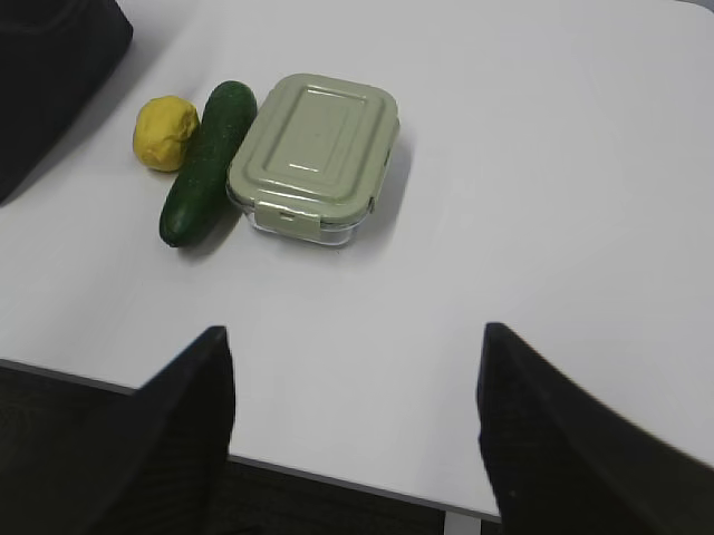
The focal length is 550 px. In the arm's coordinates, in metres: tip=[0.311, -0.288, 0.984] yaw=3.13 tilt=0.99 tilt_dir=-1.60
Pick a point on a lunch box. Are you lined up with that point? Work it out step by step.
Lunch box: pixel (315, 151)
Where the gripper would land if lowered straight down: (334, 504)
Offset right in the image ≈ -0.016 m
Offset up in the image ≈ 0.222 m
Image right, in the arm's axes = (cos(yaw), sin(yaw)) = (cos(3.13), sin(3.13)) = (-1.000, 0.012)
Image up, in the arm's axes = (-sin(yaw), cos(yaw)) = (-0.012, -1.000)
Move = offset right × image right + offset up × image up = -0.016 × (-1.000, 0.012) + 0.222 × (-0.012, -1.000) = (0.013, -0.222) m
New position = tip + move = (0.311, -0.288) + (0.013, -0.222) = (0.324, -0.510) m
Distance to move = √(0.013² + (-0.222)²) = 0.222 m
Lined up (within 0.02 m)? 0.222 ≥ 0.02, so no
